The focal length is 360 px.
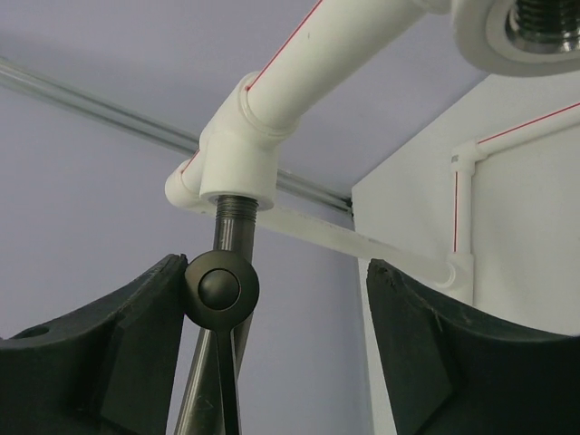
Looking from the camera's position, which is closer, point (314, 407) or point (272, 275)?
point (314, 407)

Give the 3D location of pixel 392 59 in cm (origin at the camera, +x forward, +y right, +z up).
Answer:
(53.4, 15.4, 24.2)

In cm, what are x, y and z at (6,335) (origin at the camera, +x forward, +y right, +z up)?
(41.3, -33.3, -13.6)

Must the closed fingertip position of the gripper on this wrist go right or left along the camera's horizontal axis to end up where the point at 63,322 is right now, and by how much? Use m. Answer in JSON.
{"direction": "left", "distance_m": 0.049}

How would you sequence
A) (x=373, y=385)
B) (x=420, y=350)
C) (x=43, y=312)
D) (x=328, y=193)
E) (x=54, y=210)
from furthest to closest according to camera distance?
(x=328, y=193)
(x=373, y=385)
(x=54, y=210)
(x=43, y=312)
(x=420, y=350)

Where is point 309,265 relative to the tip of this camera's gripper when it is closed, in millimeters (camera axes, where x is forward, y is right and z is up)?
(536, 39, -69)

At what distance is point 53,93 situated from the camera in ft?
1.825

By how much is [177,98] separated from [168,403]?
555 mm

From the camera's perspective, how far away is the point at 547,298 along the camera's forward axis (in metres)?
0.365

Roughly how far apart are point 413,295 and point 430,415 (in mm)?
29

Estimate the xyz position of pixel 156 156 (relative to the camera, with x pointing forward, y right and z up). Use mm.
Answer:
(619, -235, 110)

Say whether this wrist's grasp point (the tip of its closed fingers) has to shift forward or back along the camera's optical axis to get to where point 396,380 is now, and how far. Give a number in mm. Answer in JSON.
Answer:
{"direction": "back", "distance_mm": 39}

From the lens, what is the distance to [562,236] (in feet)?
1.207

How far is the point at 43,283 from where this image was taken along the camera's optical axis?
45.5cm

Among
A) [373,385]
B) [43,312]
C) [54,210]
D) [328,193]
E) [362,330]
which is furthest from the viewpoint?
[328,193]

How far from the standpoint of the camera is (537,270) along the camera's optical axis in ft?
1.249

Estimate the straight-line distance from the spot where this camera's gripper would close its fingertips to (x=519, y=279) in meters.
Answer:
0.360

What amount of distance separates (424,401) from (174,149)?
0.626m

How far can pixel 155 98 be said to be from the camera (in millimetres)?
578

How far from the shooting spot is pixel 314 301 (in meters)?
0.656

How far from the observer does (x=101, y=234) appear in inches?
20.35

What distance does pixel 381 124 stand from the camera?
0.646m

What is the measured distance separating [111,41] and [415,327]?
22.24 inches

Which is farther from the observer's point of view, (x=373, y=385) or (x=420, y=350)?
(x=373, y=385)

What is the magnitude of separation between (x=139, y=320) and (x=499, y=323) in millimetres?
86

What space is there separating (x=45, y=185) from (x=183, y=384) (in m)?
0.345

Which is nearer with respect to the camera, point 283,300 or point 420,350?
point 420,350
